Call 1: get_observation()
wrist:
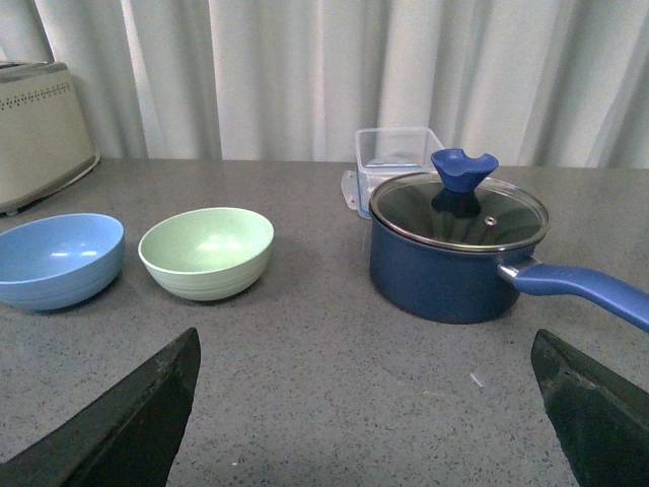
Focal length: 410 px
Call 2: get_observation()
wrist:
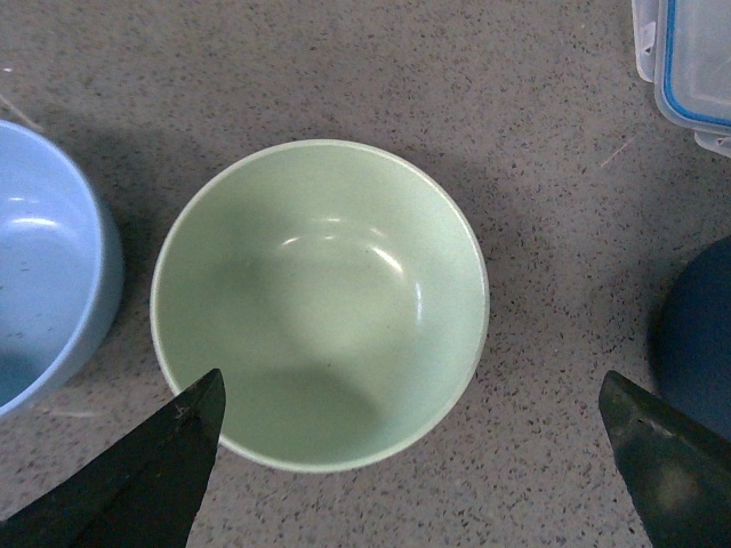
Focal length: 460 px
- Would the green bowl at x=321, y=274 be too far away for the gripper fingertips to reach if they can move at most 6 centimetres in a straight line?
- yes
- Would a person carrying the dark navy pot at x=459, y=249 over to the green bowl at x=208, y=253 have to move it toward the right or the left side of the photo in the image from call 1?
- left
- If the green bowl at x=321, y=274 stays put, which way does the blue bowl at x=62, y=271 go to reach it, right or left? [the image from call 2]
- right
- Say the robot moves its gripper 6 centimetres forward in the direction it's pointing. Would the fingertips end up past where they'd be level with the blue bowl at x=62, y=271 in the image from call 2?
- no
